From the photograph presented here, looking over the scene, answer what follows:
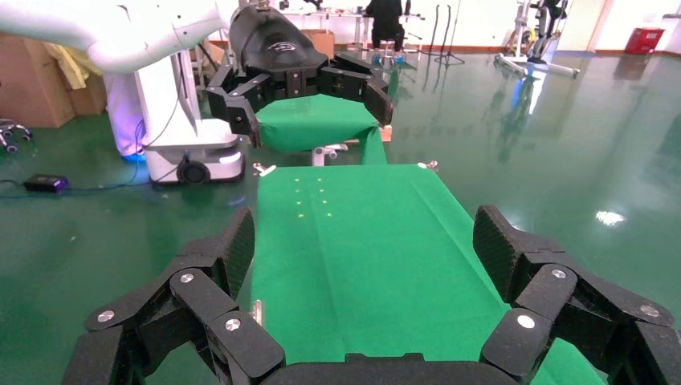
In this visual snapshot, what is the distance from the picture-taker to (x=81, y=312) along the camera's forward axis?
127.3cm

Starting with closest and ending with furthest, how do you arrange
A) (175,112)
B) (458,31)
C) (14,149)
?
(175,112), (14,149), (458,31)

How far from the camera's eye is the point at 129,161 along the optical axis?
2.22m

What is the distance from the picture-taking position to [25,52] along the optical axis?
235.4 cm

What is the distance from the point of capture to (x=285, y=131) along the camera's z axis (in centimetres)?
145.6

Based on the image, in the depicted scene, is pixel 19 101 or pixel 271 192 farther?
pixel 19 101

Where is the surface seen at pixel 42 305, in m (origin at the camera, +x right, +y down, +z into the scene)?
(-1.123, 0.407, 1.295)

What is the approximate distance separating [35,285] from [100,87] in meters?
2.11

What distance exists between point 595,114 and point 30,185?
422.7 cm

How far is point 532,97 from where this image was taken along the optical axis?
3.47 m

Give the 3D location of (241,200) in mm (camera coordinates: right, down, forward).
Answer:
(-539, 20, 1861)

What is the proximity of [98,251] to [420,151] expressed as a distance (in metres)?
2.00

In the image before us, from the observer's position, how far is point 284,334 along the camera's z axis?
0.61 metres

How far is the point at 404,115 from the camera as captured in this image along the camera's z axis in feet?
10.16

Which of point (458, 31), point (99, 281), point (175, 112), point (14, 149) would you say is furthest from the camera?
point (458, 31)

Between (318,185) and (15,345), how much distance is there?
45.38 inches

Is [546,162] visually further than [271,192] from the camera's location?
Yes

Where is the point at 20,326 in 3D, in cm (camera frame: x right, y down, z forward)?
(-113.0, 45.5, 121.8)

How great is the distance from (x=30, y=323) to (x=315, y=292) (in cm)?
120.6

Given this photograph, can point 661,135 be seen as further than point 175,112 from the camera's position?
Yes

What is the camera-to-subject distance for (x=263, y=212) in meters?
0.91

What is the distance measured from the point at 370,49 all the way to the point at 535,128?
2.66m

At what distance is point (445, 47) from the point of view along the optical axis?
16.813ft
